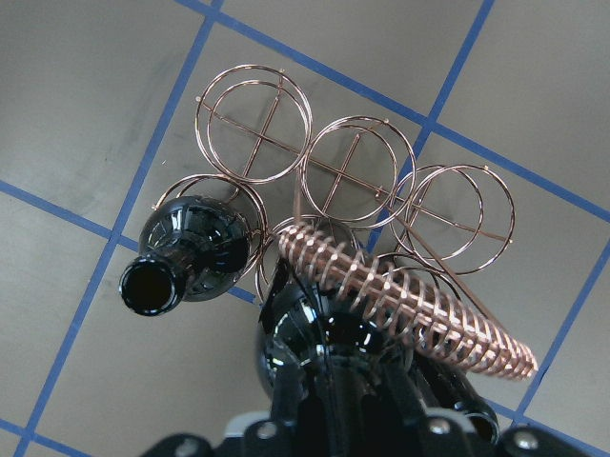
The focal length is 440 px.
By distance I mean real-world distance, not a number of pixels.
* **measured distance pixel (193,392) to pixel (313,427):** 39 centimeters
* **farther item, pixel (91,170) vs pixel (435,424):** pixel (91,170)
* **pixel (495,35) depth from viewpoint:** 43 centimeters
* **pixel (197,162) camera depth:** 44 centimeters
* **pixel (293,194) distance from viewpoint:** 44 centimeters
